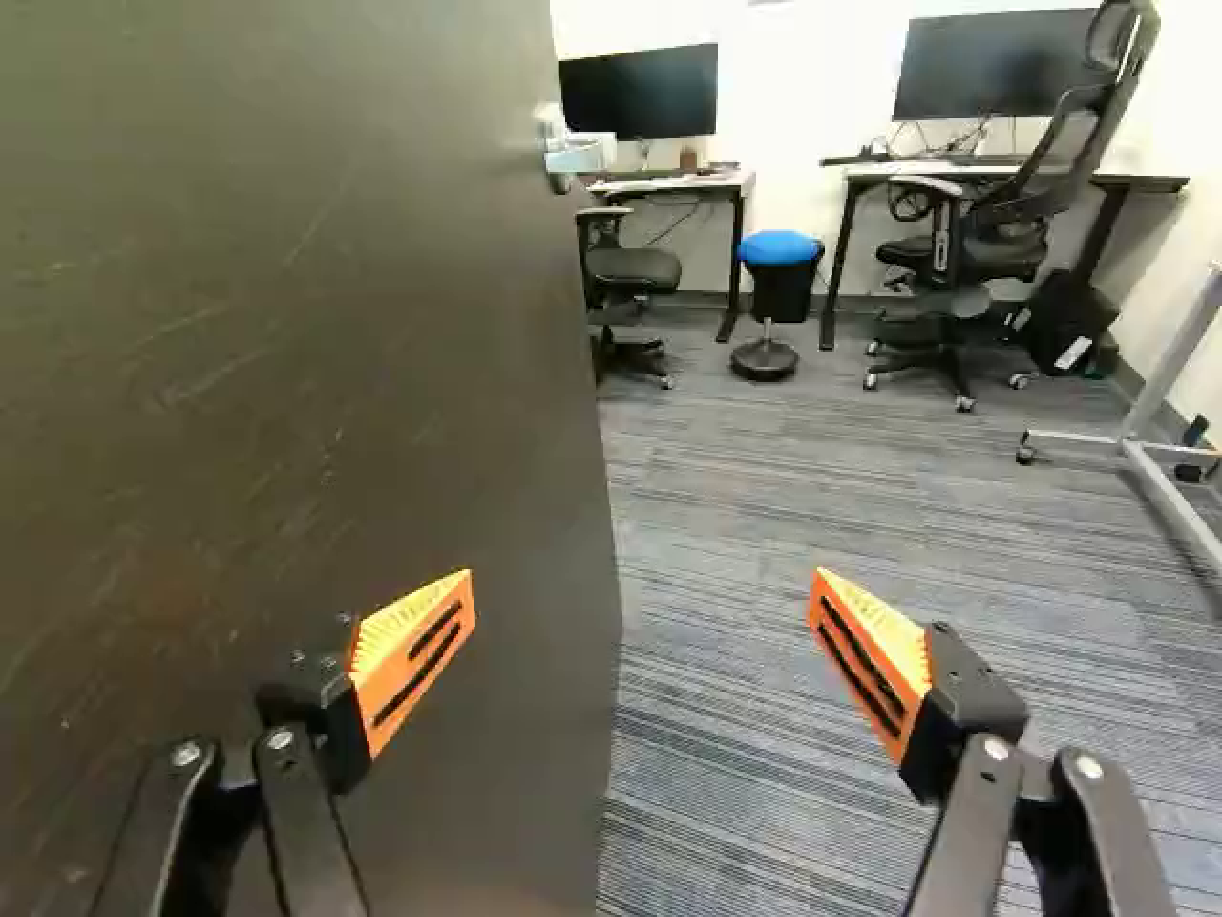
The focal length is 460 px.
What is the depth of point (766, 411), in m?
1.948
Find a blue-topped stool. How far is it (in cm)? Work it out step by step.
Location: (778, 256)
Opposite edges: (771, 379), (782, 231)
Size in the image = √((782 - 771)² + (379 - 231)²) = 148 px
Physical size ≈ 61.3 cm
Distance from the camera = focal length × physical size / size in the image = 460 × 61.3 / 148 = 190.5 cm
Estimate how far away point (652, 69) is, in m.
2.173
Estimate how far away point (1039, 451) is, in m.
1.594
